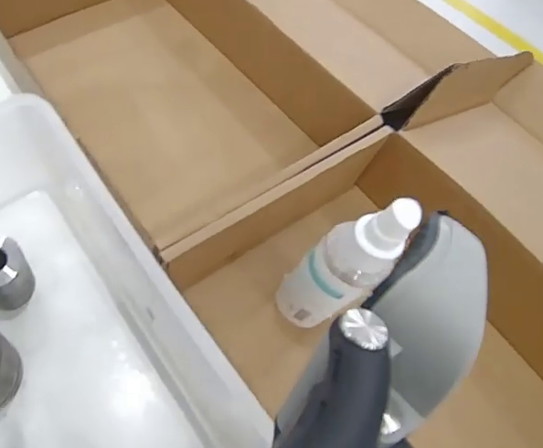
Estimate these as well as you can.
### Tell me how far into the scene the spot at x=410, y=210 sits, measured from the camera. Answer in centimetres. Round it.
Approximately 23 centimetres

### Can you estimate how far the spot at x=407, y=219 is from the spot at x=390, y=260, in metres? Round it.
Approximately 0.03 metres

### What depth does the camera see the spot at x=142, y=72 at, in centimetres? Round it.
Approximately 41 centimetres

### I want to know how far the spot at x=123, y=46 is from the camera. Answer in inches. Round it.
Approximately 17 inches

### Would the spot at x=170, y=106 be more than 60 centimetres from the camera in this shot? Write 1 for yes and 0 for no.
0

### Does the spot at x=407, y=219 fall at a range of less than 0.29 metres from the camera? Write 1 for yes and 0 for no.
1

